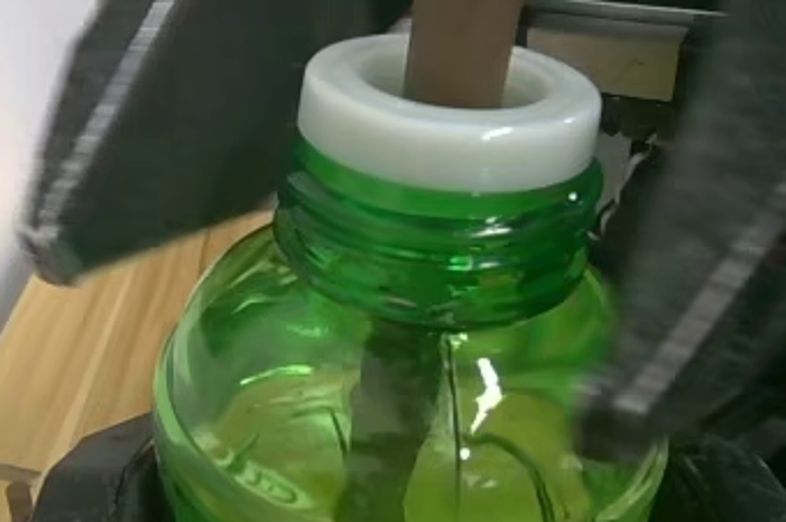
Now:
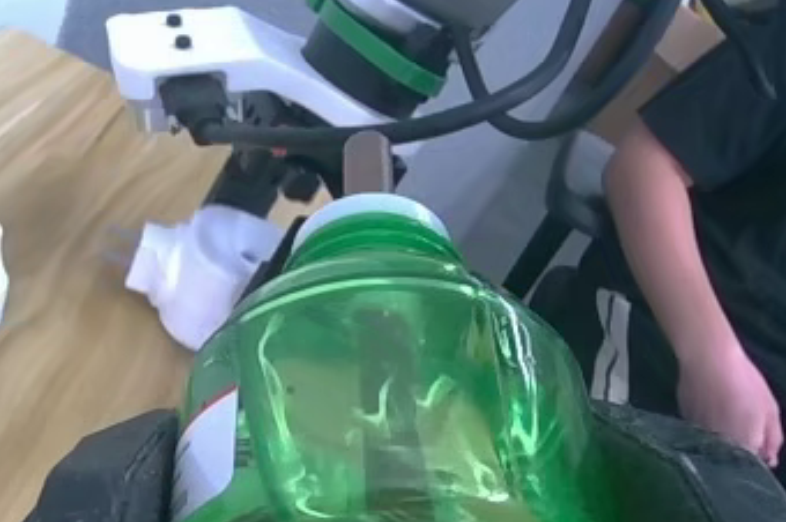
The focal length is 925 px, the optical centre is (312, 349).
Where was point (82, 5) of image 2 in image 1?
hidden
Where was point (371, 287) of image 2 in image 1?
moved
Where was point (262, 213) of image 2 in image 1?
hidden
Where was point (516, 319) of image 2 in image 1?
moved
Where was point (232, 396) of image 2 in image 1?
moved
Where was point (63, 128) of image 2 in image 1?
[164, 286]
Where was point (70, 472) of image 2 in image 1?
on the gripper
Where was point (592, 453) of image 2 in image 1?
on the gripper
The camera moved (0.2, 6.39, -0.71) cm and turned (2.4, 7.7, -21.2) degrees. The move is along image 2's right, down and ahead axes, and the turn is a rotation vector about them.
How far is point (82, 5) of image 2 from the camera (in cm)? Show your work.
In image 1: hidden, so can't triangulate
Depth by eye ≈ 74.3 cm
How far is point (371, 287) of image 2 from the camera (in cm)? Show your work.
In image 1: it moved, so can't triangulate
Depth by eye ≈ 8.5 cm
